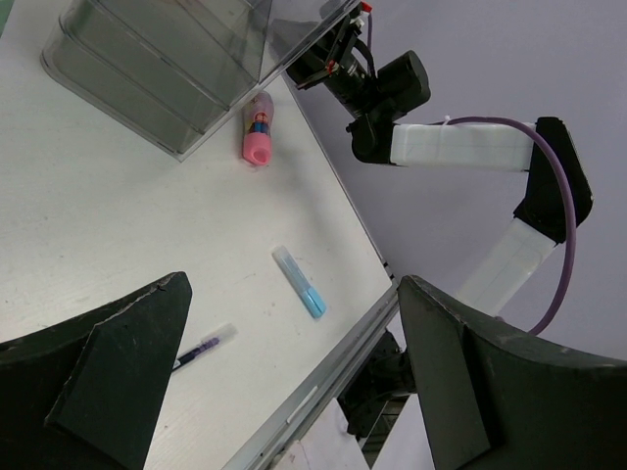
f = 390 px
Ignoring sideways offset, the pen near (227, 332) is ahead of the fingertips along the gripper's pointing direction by 11.7cm.
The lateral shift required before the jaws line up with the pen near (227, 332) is 8.7cm to the left.
